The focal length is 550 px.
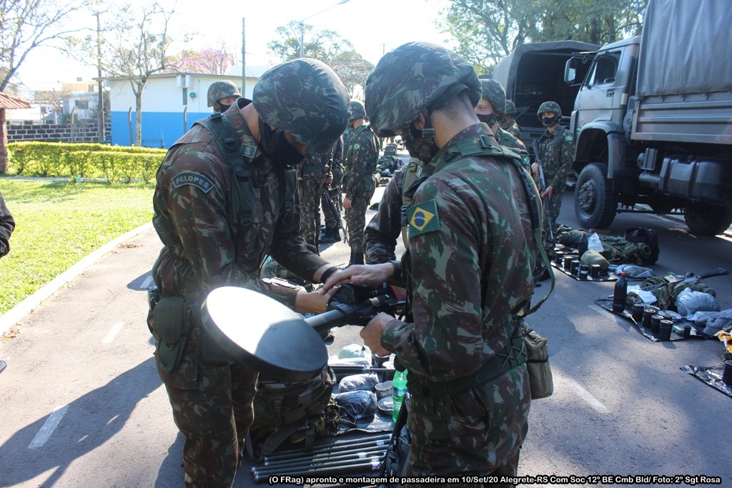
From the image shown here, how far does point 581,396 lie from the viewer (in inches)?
161

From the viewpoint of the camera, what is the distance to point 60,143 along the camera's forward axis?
723 inches

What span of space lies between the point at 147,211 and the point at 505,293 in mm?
11095

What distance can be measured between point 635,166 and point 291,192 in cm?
843

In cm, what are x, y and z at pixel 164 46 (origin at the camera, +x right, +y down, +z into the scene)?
(-991, -975, 2692)

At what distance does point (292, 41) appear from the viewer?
39.3 meters

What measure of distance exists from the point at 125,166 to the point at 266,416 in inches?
621

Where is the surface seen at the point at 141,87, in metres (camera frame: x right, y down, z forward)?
(-10.94, -7.64, 26.67)

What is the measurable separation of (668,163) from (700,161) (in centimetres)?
63

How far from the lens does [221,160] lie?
7.02 ft

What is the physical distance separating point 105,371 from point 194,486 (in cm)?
254

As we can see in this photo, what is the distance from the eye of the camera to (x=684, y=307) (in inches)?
229

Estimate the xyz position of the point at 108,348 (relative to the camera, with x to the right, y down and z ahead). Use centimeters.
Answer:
(-233, 94, 494)

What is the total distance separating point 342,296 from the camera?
6.59 ft

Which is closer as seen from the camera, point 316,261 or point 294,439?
point 316,261

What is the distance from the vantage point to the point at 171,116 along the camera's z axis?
37.3 m

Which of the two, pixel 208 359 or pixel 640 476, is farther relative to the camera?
pixel 640 476

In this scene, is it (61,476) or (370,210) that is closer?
(61,476)

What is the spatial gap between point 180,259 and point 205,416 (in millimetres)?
647

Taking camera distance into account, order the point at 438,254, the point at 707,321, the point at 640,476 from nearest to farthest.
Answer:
the point at 438,254
the point at 640,476
the point at 707,321

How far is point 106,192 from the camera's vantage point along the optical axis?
14.6 metres

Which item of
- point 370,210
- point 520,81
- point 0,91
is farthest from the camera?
point 0,91

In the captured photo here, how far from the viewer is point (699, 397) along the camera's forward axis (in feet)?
13.4
